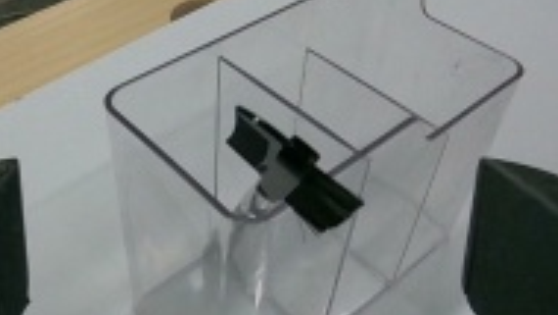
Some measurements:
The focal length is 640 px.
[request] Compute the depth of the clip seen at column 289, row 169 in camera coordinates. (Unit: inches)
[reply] 4.1 in
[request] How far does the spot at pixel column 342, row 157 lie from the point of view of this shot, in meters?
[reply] 0.175 m
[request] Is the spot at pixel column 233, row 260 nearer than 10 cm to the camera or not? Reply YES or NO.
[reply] NO
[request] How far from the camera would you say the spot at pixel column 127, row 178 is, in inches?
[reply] 7.1 in
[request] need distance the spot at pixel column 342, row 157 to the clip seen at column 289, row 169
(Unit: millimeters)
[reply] 71 mm
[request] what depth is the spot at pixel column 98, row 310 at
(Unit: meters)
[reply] 0.235 m
